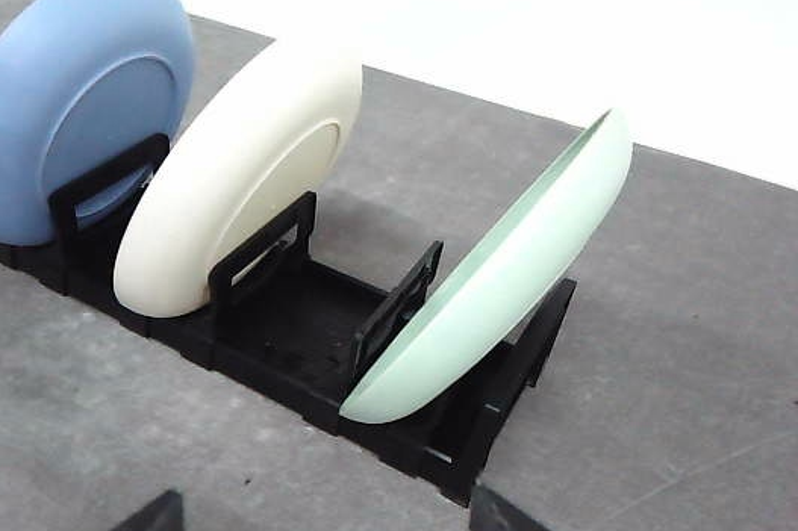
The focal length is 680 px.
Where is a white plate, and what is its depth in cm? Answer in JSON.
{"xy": [268, 138], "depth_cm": 32.7}
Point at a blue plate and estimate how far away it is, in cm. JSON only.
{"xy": [87, 76], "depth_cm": 37.5}
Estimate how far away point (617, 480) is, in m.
0.386
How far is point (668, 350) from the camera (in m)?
0.465
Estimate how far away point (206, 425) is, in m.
0.397
